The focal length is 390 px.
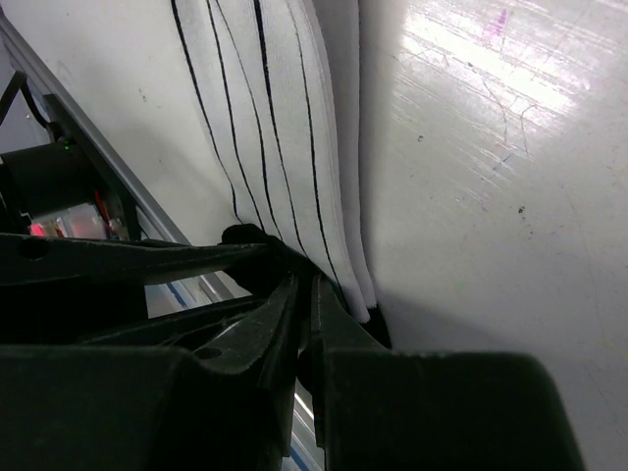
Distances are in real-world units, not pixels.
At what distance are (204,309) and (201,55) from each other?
0.099 m

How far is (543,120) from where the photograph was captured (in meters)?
0.075

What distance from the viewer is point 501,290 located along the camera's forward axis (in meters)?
0.096

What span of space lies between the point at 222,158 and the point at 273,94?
0.057m

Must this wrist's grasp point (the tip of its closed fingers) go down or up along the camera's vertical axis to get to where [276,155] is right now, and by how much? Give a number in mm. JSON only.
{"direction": "up", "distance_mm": 47}

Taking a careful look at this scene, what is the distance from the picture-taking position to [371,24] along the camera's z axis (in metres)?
0.095

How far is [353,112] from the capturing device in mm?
110

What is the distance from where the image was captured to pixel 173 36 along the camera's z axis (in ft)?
0.560

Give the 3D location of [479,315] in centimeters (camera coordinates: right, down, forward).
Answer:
(4.3, 2.2, 10.4)

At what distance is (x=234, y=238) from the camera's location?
0.187 m

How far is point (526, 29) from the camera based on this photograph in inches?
2.79

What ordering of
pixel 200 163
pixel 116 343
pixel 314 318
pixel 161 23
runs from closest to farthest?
pixel 314 318
pixel 116 343
pixel 161 23
pixel 200 163

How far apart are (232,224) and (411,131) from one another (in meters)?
0.125

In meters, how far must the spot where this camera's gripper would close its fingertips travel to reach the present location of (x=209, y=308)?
0.039

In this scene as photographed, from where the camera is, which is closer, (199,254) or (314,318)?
(314,318)

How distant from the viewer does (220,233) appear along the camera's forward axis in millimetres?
215

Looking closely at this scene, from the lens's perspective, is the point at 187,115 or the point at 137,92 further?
the point at 137,92

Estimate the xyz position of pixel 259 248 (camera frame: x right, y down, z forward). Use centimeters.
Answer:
(-2.5, 0.6, 15.7)

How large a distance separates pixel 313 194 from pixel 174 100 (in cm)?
11.1

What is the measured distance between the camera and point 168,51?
17.9cm

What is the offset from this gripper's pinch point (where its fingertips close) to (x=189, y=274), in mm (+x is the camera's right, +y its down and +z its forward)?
(-46, -2, 1)

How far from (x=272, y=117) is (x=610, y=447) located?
0.433 feet

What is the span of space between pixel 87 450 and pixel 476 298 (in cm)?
9.5

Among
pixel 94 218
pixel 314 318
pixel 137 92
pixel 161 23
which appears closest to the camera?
pixel 314 318

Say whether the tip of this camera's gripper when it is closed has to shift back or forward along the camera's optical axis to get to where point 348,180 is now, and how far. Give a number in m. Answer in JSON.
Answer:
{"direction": "back", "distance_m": 0.028}

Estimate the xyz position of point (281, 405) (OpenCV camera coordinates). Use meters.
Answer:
(-0.008, 0.034, 0.076)

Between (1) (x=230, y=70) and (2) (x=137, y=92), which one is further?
(2) (x=137, y=92)
